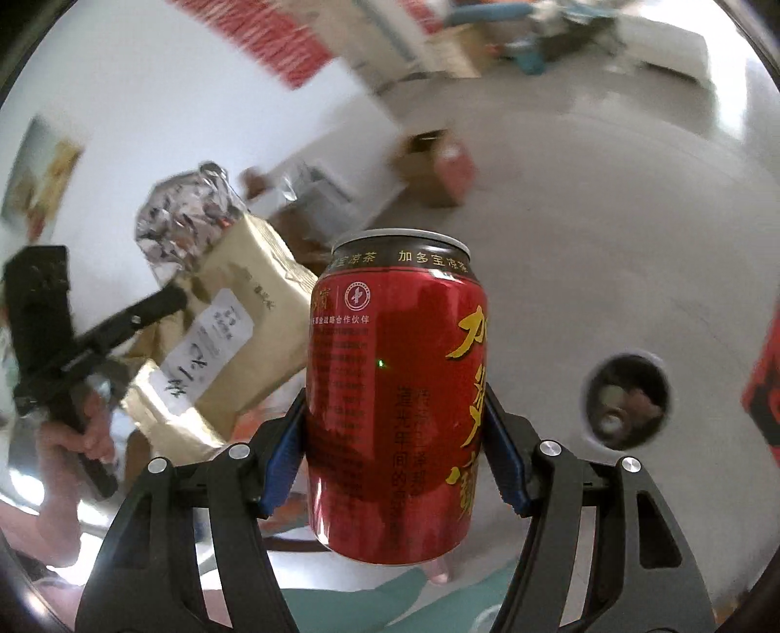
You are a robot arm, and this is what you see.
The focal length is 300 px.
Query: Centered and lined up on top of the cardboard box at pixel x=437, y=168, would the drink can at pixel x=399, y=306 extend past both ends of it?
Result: No.
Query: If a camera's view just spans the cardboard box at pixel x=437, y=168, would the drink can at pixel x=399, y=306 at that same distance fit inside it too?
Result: Yes.
